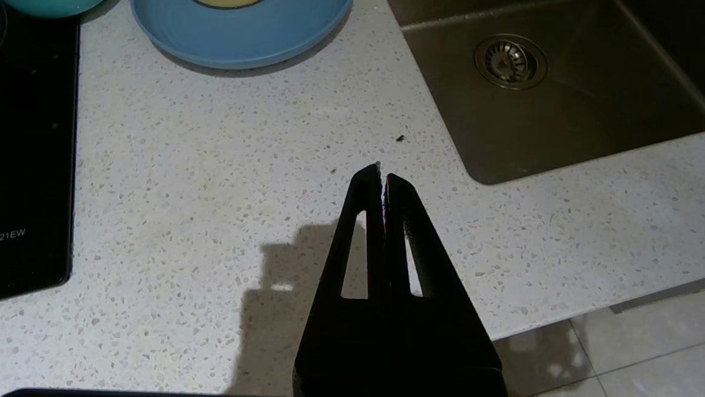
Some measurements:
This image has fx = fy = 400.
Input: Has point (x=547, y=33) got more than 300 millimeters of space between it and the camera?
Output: yes
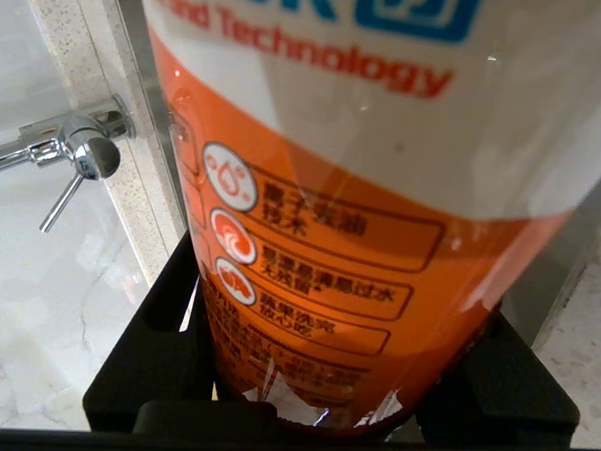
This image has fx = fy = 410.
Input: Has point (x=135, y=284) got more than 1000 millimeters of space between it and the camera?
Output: no
